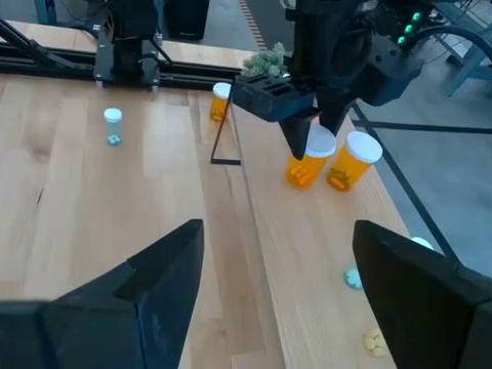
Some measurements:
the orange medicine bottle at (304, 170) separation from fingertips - 29 cm
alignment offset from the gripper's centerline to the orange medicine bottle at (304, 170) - 6 cm right / 7 cm down
